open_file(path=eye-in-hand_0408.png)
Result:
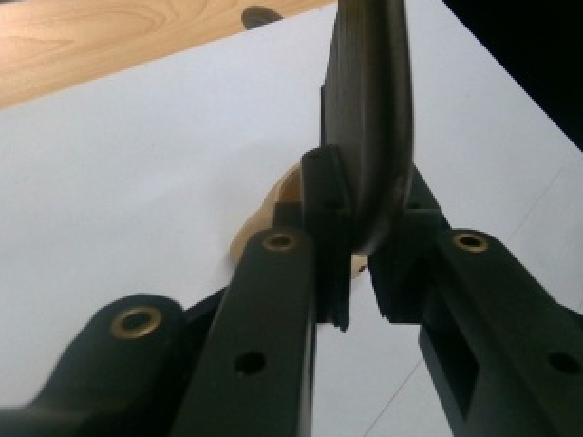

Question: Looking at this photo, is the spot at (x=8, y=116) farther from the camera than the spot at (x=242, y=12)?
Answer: no

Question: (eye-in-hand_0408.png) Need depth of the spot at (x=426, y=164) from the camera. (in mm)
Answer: It's roughly 378 mm from the lens.

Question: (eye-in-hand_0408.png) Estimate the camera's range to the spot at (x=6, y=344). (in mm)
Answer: I'd say 217 mm.

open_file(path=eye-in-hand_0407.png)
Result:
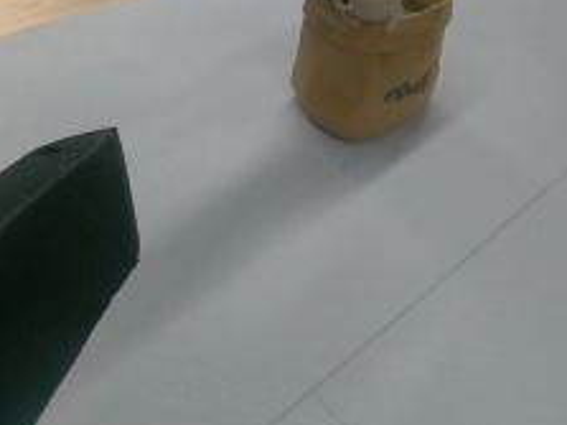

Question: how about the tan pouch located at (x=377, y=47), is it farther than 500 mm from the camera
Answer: no

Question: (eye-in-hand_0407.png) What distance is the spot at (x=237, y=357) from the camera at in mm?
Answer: Roughly 234 mm from the viewpoint.

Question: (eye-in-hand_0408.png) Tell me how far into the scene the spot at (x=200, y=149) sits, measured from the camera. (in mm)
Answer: About 303 mm from the camera.

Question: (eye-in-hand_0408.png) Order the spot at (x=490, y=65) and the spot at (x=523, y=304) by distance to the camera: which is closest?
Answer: Closer: the spot at (x=523, y=304)

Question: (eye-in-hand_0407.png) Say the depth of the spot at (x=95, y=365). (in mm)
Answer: It's 235 mm away.

